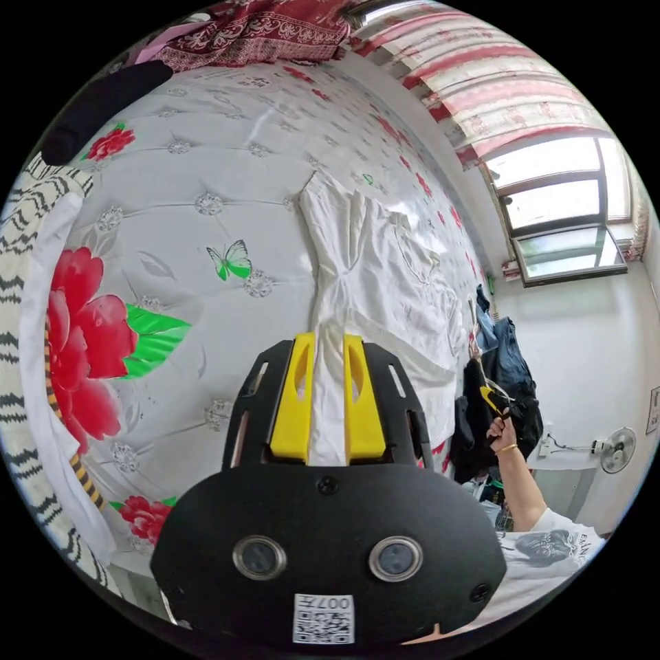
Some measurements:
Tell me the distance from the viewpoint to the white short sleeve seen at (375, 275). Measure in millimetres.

313 mm

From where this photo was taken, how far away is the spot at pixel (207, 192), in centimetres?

15.1 cm

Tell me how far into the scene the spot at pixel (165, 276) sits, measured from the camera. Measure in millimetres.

128 mm

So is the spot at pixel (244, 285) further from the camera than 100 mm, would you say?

yes

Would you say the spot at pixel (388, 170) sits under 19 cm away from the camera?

no

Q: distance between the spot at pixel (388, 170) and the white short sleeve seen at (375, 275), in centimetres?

43.4 cm

